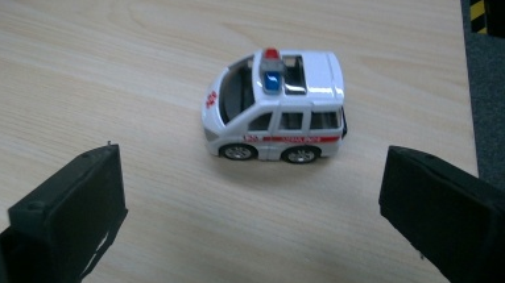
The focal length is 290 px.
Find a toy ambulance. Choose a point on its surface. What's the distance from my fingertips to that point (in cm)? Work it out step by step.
Where the fingertips would meet: pixel (247, 153), depth ≈ 11.2 cm
Toy ambulance: pixel (274, 120), depth ≈ 11.3 cm
Ahead = object depth − fingertip depth = 11.3 − 11.2 = 0.1 cm
Right of the fingertips ≈ 1.1 cm
Down from the fingertips ≈ -1.3 cm
Straight-line distance = √(ahead² + right² + down²) = √(0.1² + 1.1² + (-1.3)²) = 1.7 cm
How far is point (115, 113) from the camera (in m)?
0.153
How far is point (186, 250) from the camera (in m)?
0.117
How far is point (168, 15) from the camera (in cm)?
19.2
